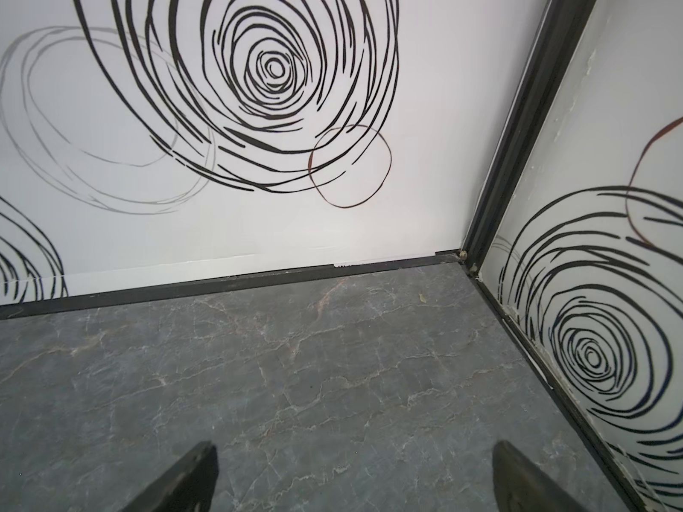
the spot at pixel <548, 465> depth value: 256 mm
the spot at pixel <309, 346> depth value: 344 mm
the spot at pixel <127, 152> depth value: 345 mm
